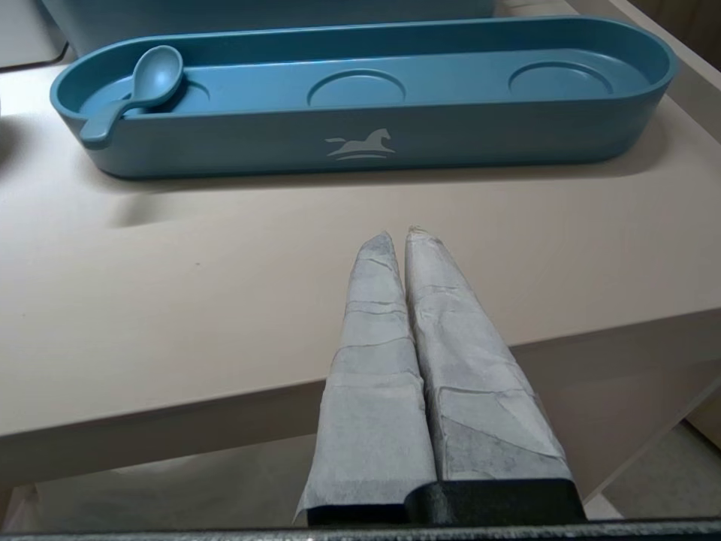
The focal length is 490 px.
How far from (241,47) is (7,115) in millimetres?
214

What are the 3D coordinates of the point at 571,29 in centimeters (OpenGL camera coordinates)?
(15.5, 17.6, -35.2)

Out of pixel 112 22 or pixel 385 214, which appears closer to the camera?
pixel 385 214

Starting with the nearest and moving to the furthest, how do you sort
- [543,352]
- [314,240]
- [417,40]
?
[543,352], [314,240], [417,40]

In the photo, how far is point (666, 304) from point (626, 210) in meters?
0.070

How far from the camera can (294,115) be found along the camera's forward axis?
0.953ft

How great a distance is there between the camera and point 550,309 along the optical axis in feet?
0.820

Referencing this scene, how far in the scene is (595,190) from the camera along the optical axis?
0.305 m

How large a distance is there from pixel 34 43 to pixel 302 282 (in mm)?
384

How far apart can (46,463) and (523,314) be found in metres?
0.262

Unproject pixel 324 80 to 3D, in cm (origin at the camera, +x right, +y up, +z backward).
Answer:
(-2.7, 14.1, -35.9)

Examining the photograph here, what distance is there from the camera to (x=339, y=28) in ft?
1.177

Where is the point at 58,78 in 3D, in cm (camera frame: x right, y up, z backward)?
(-20.8, 13.2, -33.3)

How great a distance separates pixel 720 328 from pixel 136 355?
1.071ft

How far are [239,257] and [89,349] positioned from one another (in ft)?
0.300

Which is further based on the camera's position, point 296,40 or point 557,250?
point 296,40

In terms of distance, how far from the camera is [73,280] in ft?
0.925

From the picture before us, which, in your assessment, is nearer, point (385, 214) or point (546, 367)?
point (546, 367)

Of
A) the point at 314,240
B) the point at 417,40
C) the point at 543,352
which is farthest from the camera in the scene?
the point at 417,40

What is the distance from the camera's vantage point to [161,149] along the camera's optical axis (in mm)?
312

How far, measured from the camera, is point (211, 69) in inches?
14.81

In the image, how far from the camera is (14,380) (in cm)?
24.2

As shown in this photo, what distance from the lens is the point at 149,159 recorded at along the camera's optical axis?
31.9cm
